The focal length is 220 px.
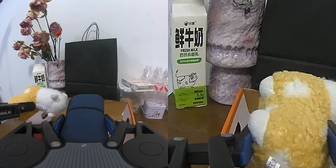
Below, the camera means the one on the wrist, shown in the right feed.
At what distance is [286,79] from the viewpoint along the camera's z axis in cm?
16.3

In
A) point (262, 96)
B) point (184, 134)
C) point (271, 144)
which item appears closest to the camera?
point (271, 144)

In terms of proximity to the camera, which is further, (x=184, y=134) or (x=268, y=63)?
(x=268, y=63)

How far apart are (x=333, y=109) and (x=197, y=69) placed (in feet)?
1.134

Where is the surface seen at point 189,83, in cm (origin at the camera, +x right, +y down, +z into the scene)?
(-13.5, -0.1, 45.1)

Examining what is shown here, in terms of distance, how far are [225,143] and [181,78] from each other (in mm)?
367

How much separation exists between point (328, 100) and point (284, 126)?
4.7 centimetres

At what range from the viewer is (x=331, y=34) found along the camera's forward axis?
15.85 inches

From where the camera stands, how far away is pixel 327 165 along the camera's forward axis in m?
0.124

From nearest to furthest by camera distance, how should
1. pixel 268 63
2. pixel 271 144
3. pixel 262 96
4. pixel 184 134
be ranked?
pixel 271 144
pixel 262 96
pixel 184 134
pixel 268 63

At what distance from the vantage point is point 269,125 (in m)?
0.129

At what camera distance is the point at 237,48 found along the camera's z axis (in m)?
0.439

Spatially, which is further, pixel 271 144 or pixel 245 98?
pixel 245 98

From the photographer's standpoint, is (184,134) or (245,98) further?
(245,98)

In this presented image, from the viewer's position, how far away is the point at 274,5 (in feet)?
1.342

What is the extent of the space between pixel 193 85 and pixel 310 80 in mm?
342

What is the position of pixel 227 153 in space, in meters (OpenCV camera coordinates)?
(-0.011, 0.030, 0.090)

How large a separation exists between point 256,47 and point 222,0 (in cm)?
12.3

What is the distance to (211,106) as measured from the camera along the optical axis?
48.8 centimetres

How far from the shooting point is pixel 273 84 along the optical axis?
164 millimetres

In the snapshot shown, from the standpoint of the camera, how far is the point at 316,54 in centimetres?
42.3

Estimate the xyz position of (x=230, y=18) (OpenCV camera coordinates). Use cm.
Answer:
(-4.5, -12.9, 41.6)

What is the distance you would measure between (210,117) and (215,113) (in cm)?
1.9
